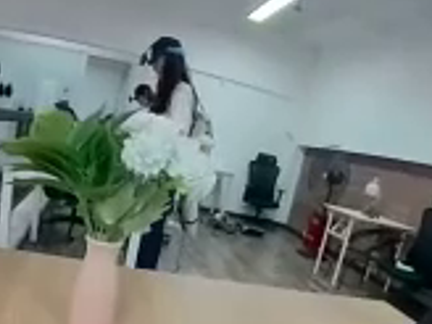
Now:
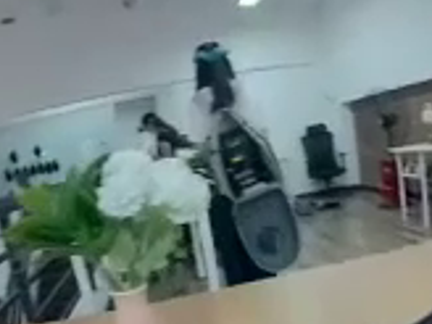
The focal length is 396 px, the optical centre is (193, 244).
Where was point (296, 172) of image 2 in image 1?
[233, 190]
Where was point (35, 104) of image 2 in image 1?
[14, 23]
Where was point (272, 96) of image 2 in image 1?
[239, 112]
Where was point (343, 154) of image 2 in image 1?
[282, 191]
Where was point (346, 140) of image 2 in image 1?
[289, 180]
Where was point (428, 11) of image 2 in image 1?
[410, 98]
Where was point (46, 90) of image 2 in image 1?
[31, 15]
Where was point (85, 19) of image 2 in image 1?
out of view
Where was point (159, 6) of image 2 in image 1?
out of view
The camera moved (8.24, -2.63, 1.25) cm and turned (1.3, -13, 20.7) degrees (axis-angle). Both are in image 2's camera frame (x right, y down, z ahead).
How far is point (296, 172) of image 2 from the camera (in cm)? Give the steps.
Match in image 1: (233, 190)
Lens distortion: small
Corrected for the turn = (233, 190) rotated by (-1.3, 13, -20.7) degrees = (304, 169)
Shift in x = 304 - 296 = 8 px, too small to triangulate
Depth ~ 549.2 cm
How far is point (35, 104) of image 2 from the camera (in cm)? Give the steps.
Match in image 1: (14, 23)
Lens distortion: too large to triangulate
Depth ~ 523.6 cm
